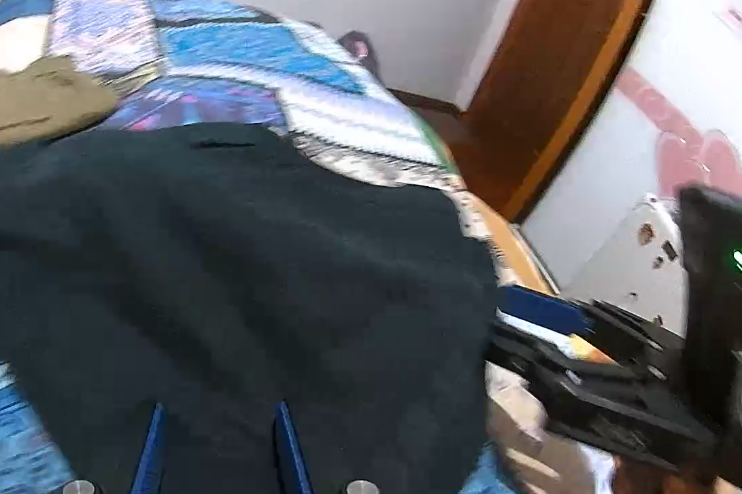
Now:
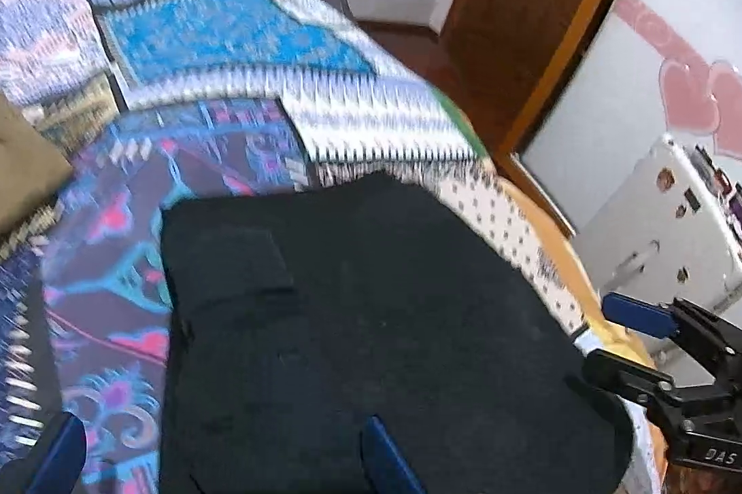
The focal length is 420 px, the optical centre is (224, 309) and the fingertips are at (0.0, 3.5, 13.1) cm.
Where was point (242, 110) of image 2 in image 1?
[248, 90]
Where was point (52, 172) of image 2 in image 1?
[105, 104]
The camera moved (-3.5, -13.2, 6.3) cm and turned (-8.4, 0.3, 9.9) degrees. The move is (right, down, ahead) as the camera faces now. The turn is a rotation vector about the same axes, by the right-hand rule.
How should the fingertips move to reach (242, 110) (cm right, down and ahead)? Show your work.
Same point in image 1: (248, 90)
Lens distortion: too large to triangulate
Depth: about 29.6 cm
Right of the camera: about 1.4 cm
Down from the camera: about -15.3 cm
Offset = (right, down, depth) - fingertips = (1.4, -15.3, 29.6) - (0.0, 3.5, 13.1) = (1.4, -18.8, 16.5) cm
If I closed now, would that point be between the fingertips? no
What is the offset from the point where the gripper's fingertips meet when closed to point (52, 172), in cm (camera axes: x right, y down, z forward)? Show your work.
Same point in image 1: (105, 104)
Lens distortion: too large to triangulate
Depth: about 26.6 cm
Right of the camera: about -12.1 cm
Down from the camera: about -9.6 cm
Offset = (right, down, depth) - fingertips = (-12.1, -9.6, 26.6) - (0.0, 3.5, 13.1) = (-12.1, -13.1, 13.5) cm
If I closed now, would that point be between the fingertips? no
